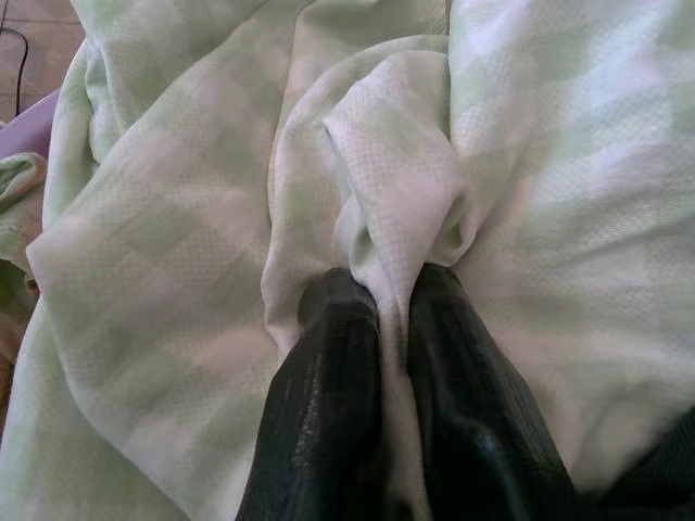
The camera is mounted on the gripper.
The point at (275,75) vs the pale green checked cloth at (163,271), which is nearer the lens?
The pale green checked cloth at (163,271)
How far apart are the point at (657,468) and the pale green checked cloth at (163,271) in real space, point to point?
~9.7cm
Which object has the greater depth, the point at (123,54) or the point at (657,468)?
The point at (123,54)
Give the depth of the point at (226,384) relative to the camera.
~8.2cm
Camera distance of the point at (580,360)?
~8.7cm
